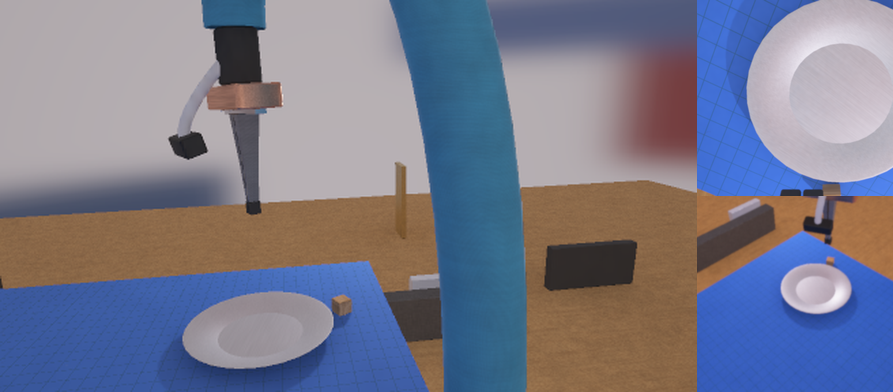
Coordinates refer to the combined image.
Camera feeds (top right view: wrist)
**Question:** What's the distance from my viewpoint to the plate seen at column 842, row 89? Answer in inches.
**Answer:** 10.5in.

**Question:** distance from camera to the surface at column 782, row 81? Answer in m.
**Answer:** 0.270m.

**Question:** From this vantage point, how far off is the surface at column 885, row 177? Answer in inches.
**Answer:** 11.7in.

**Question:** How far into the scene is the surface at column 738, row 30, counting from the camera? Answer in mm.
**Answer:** 267mm.

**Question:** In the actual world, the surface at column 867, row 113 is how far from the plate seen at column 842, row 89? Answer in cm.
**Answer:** 4.2cm.

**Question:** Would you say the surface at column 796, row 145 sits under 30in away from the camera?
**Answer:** Yes.

